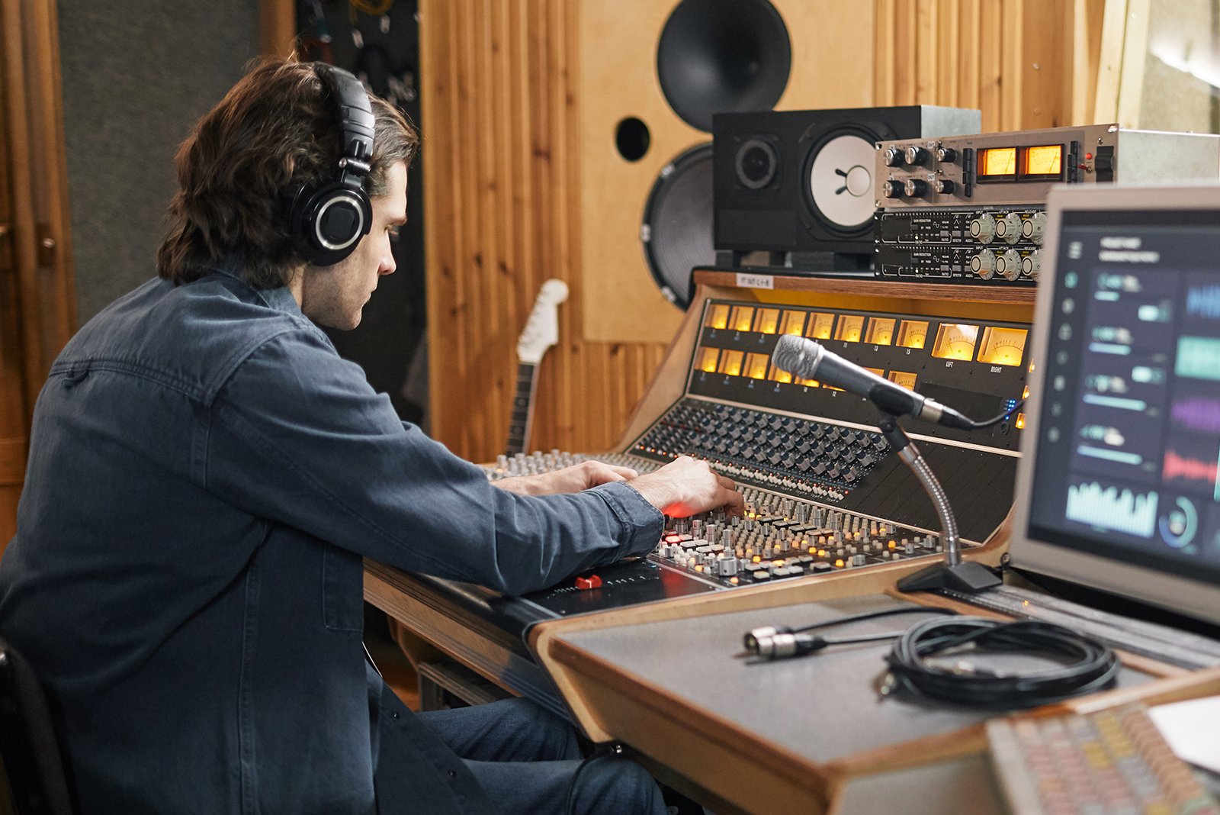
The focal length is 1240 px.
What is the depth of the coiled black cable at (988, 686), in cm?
102.6
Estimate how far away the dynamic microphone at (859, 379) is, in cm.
134.1
